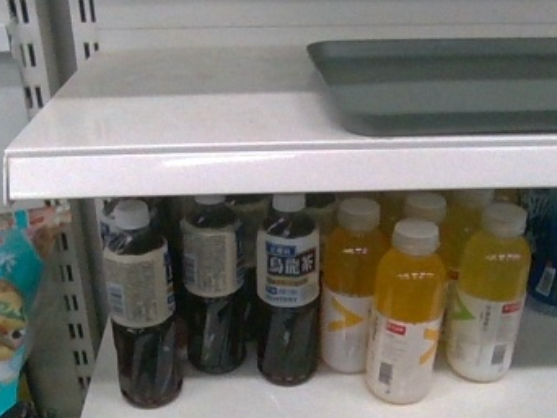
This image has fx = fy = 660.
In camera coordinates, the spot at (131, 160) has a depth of 0.465 m.
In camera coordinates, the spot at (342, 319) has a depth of 0.677 m.
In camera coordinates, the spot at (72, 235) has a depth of 0.885 m.
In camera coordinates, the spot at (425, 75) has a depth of 0.632 m.
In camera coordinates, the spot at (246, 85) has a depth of 0.624 m.
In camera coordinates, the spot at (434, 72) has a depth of 0.638 m.
